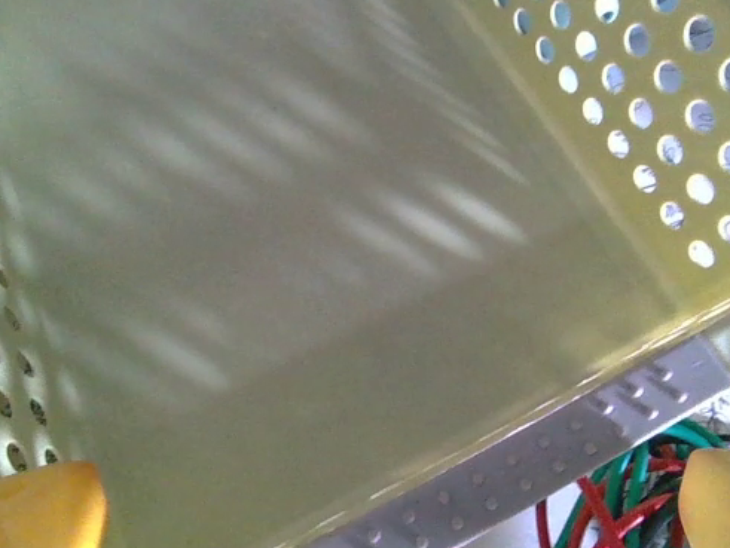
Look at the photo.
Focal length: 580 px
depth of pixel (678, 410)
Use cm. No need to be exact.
10
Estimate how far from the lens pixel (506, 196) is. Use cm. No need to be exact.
21
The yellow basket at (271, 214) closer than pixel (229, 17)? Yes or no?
Yes.
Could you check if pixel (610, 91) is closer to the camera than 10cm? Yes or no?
No.
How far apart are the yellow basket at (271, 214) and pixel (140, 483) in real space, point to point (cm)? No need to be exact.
9
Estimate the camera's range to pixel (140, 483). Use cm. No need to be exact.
17
